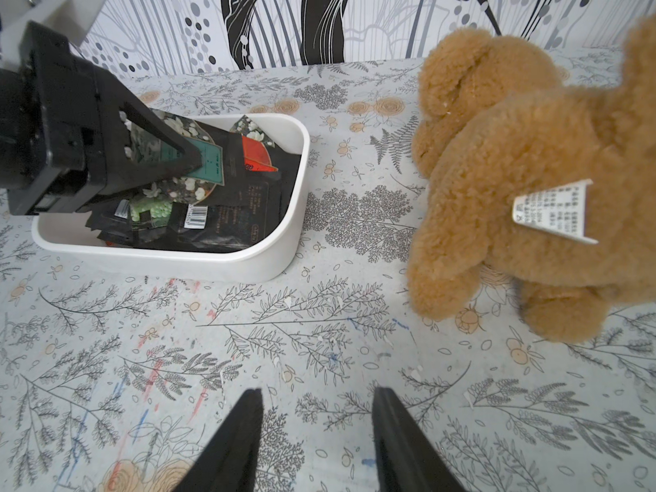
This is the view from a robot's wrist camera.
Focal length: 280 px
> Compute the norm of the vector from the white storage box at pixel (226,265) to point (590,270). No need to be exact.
They're about 0.22 m apart.
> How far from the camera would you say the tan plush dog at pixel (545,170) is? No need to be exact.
0.13 m, roughly.
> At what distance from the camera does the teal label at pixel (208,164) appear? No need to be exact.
0.23 m, roughly.
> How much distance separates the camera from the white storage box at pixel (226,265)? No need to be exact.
The camera is 0.21 m from the white storage box at pixel (226,265).
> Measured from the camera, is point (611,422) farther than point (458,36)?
nope
